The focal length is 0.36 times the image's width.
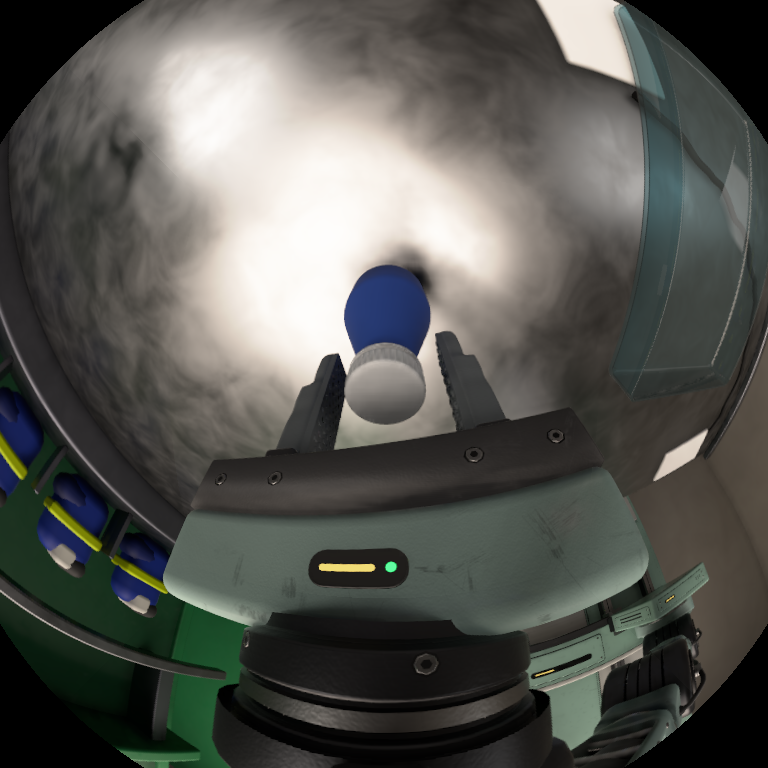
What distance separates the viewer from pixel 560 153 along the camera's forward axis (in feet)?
0.362

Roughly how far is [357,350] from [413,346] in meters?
0.023

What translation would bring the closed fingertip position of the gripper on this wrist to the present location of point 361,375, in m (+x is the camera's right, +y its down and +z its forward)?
(-0.010, 0.012, -0.065)

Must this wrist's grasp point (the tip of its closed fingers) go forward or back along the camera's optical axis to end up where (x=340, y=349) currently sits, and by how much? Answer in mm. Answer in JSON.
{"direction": "forward", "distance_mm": 54}

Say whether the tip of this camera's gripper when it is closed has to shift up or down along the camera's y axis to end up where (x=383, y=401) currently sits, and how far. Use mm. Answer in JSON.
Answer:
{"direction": "down", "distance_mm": 21}

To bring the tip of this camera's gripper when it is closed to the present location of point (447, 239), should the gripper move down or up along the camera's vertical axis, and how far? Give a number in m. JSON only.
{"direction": "up", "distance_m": 0.079}

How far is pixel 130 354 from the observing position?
20.8 centimetres

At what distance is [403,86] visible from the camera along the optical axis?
9.5 centimetres

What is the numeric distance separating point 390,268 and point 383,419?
99mm

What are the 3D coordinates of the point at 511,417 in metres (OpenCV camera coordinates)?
(0.123, 0.032, 0.243)

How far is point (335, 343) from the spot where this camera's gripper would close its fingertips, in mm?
67

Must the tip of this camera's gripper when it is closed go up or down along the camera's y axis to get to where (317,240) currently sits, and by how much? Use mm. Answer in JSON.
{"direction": "up", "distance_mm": 80}

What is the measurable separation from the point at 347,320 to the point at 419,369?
0.060 m

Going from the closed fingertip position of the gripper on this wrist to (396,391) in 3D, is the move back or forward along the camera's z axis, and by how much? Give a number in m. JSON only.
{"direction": "back", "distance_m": 0.061}

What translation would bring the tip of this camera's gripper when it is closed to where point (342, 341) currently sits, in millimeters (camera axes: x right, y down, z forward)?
(-34, -17, 50)

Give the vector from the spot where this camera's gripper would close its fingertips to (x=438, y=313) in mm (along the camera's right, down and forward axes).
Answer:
(36, -36, 35)

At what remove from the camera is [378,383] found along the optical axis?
0.089 metres

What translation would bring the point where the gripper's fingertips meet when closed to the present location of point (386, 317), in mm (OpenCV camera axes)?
(-2, -13, -40)

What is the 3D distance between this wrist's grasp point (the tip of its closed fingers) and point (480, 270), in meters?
0.090

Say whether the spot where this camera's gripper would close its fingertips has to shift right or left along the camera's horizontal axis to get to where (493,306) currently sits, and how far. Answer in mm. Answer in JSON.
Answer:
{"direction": "right", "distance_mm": 76}
